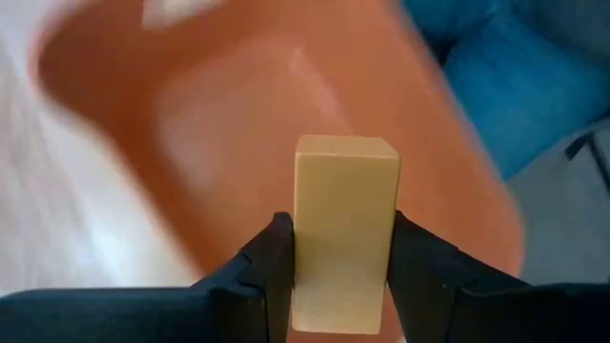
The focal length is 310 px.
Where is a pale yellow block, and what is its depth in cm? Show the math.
Pixel: (348, 166)
Opposite edges: (294, 232), (391, 236)
Size in pixels = √((391 − 294)² + (236 − 232)²) = 97 px
Actual size ≈ 2.8 cm
Depth = focal length × actual size / size in pixels = 310 × 2.8 / 97 = 8.9 cm
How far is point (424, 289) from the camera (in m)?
0.072
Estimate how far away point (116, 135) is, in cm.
17.5
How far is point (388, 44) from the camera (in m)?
0.150
